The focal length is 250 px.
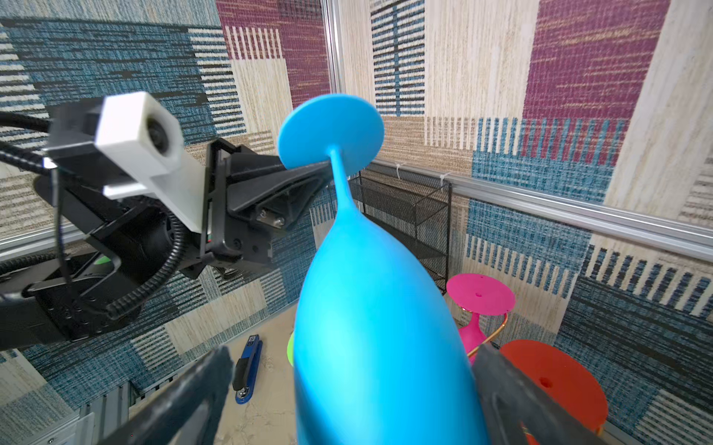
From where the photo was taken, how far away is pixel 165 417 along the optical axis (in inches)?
2.52

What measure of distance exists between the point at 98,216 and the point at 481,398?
292 millimetres

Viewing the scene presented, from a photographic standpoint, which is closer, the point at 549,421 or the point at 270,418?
the point at 549,421

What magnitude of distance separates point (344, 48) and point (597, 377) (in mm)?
918

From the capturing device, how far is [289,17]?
0.639 metres

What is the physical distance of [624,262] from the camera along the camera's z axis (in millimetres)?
401

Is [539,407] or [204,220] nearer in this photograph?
[539,407]

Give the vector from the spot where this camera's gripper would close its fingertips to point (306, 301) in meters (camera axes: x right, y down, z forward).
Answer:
(-0.017, -0.019, 0.008)

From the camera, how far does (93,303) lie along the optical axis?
0.701 ft

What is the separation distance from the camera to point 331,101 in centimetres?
15.2

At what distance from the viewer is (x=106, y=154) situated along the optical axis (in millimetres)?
121

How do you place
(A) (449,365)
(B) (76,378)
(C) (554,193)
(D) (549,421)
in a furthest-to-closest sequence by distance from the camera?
(B) (76,378) → (C) (554,193) → (A) (449,365) → (D) (549,421)

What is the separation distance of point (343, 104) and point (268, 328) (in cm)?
73.1

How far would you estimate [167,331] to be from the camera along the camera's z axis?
0.665m

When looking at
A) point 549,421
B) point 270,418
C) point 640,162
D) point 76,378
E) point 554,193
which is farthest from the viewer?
point 76,378

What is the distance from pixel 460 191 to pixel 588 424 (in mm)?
401

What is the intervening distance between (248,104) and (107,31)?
0.261 meters

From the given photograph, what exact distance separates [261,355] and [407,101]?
709 mm

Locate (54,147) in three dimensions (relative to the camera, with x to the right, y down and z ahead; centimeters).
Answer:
(-13.8, -3.2, 11.6)

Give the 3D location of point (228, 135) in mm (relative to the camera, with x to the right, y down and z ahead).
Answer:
(-310, -196, 626)

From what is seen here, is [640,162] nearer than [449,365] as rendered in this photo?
No

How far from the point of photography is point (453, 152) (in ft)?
1.833

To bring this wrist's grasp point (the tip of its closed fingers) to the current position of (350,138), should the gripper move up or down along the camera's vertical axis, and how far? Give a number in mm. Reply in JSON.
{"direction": "up", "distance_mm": 104}

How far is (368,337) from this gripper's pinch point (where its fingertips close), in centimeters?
1.8

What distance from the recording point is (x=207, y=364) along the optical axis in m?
0.081

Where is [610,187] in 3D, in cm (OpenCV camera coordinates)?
(39.2, -4.5, 38.1)

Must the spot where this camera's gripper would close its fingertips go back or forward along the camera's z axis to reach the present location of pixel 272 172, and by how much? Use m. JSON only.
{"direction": "forward", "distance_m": 0.098}
